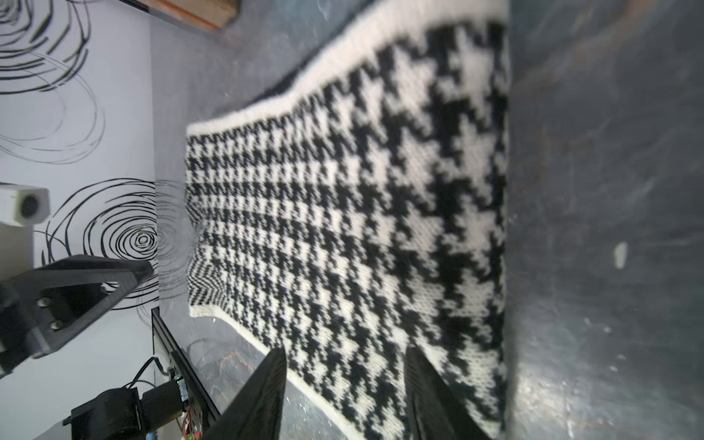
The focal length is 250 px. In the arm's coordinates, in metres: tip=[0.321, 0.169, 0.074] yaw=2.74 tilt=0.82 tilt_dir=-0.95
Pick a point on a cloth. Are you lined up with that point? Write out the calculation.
Cloth: at (345, 184)
Where the gripper would land if it went straight down: (408, 317)
Gap right in the picture ≈ -0.036 m
Gap up in the picture ≈ 0.066 m
Picture right, in the arm's axes = (cos(yaw), sin(yaw)) = (cos(2.74), sin(2.74)) = (-0.920, 0.391)
Picture up, in the arm's axes = (-sin(yaw), cos(yaw)) = (-0.391, -0.920)
Move = gap right · picture right + gap up · picture up = -0.036 · (-0.920, 0.391) + 0.066 · (-0.391, -0.920) = (0.007, -0.075) m
Goal = tip + move = (0.321, 0.169) + (0.007, -0.075) = (0.328, 0.094) m
Length of the move = √(0.007² + (-0.075)²) = 0.075 m
Lined up (within 0.02 m)? 0.075 ≥ 0.02, so no
